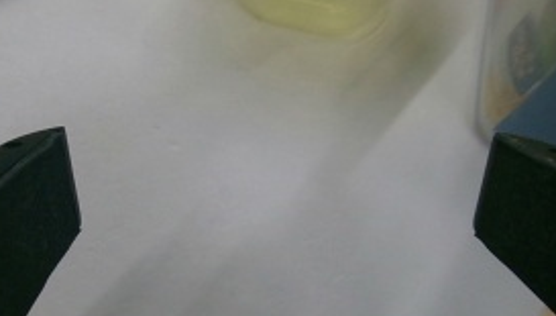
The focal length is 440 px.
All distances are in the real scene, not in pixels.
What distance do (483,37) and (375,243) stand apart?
0.119m

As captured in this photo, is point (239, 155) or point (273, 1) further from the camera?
point (273, 1)

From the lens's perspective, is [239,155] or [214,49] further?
[214,49]

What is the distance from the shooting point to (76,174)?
0.449ft

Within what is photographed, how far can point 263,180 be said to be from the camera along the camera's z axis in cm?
14.8

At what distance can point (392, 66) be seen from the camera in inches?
7.33

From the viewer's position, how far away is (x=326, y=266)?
0.136 m

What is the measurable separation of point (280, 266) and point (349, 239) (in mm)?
24

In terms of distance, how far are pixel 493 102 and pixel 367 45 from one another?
55 millimetres

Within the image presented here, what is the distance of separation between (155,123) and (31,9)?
7.7 cm

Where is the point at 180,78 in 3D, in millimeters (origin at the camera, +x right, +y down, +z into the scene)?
(-37, -30, 165)

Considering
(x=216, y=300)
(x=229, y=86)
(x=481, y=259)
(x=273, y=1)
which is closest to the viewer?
(x=216, y=300)

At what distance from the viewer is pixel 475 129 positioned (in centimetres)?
17.5

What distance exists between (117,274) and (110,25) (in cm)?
10.2

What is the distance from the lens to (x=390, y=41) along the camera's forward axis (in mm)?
194

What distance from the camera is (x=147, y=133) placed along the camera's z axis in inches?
5.90

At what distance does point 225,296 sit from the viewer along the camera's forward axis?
4.95 inches

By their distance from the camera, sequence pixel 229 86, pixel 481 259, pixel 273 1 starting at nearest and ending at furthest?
pixel 481 259 < pixel 229 86 < pixel 273 1

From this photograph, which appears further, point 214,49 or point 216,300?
point 214,49

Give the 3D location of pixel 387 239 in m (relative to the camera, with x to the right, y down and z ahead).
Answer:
(0.035, 0.026, 0.144)

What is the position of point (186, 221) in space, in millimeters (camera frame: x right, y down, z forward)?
(-29, 20, 136)

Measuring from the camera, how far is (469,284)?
140 mm
